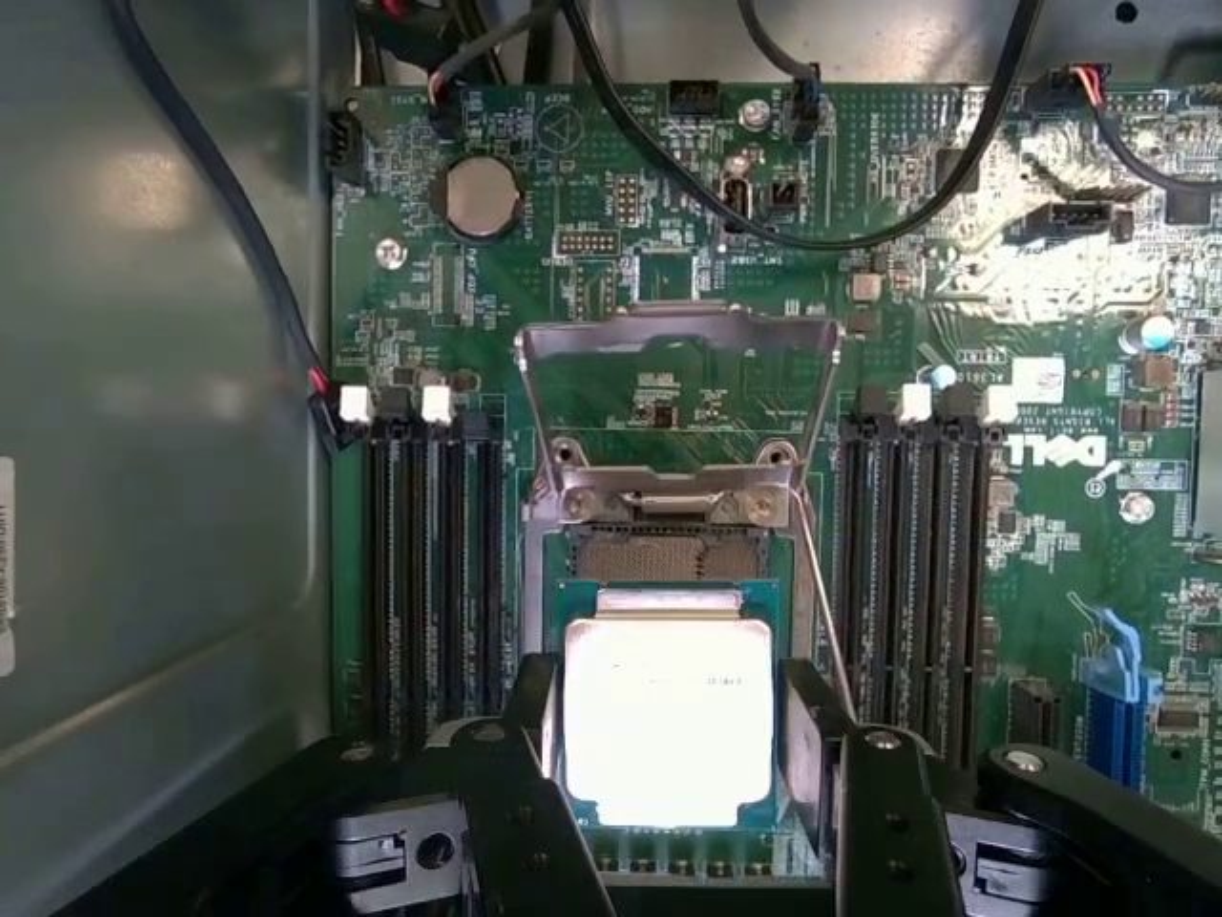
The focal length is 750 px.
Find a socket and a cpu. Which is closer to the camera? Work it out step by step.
Socket: pixel (661, 558), depth: about 19.4 cm
Cpu: pixel (671, 702), depth: about 13.9 cm
Comparison: 13.9 < 19.4
Answer: cpu
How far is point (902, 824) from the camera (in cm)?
8.3
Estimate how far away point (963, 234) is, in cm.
19.2
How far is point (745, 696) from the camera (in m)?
0.14
